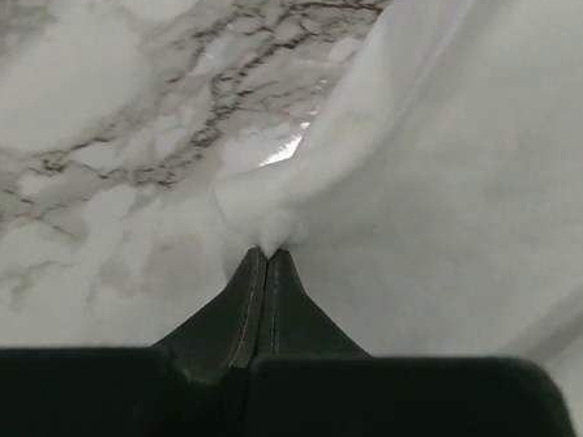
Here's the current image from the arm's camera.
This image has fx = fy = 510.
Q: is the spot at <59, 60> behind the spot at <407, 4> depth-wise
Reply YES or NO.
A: YES
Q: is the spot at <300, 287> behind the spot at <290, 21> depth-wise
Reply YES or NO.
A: NO
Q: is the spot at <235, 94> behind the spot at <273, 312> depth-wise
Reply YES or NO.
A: YES
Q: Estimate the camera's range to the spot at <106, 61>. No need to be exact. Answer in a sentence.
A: From where the picture was taken, the spot at <106, 61> is about 167 millimeters away.
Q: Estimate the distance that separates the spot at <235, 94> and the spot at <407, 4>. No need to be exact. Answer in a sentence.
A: The distance separating the spot at <235, 94> and the spot at <407, 4> is roughly 57 millimeters.
